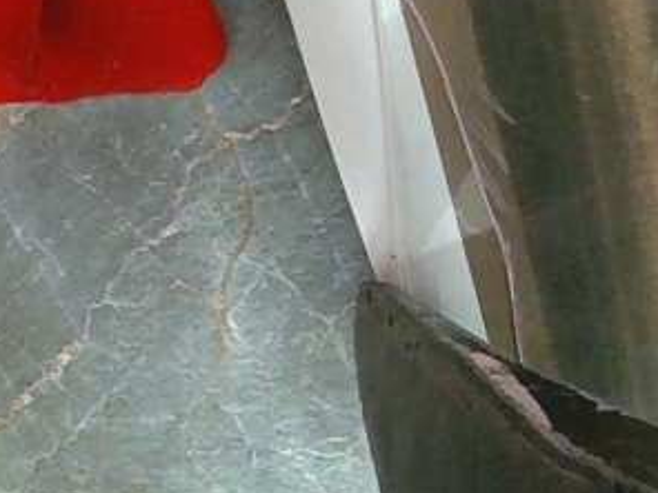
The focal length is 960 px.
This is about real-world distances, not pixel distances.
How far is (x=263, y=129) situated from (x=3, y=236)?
0.06 meters

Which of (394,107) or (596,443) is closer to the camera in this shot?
(596,443)

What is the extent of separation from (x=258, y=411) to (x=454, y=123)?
64 millimetres

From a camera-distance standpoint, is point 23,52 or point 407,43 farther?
point 407,43

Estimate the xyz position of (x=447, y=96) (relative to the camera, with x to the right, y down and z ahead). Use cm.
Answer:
(1.6, -2.1, 14.0)

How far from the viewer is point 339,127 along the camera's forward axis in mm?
148

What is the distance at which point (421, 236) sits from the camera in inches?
5.89

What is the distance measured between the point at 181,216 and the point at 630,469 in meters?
0.10

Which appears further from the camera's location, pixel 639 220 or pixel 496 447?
pixel 639 220

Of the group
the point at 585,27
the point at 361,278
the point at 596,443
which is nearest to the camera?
the point at 596,443

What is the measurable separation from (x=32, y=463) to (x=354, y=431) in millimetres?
76

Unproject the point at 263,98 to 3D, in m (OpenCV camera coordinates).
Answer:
(-0.011, -0.023, 0.151)

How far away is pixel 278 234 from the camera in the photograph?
0.16 meters

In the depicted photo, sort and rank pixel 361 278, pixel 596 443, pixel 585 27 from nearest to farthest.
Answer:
pixel 596 443 → pixel 585 27 → pixel 361 278

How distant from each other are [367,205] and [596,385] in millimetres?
41

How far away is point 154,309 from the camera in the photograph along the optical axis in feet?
0.57

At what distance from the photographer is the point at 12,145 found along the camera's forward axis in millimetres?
173

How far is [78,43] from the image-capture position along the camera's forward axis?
123 millimetres

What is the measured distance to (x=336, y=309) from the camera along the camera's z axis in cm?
16.0

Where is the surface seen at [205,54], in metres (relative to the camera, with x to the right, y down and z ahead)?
(-0.019, -0.029, 0.143)

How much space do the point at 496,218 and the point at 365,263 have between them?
0.88 inches

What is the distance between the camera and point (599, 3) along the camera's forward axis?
129 mm

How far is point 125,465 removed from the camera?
189mm
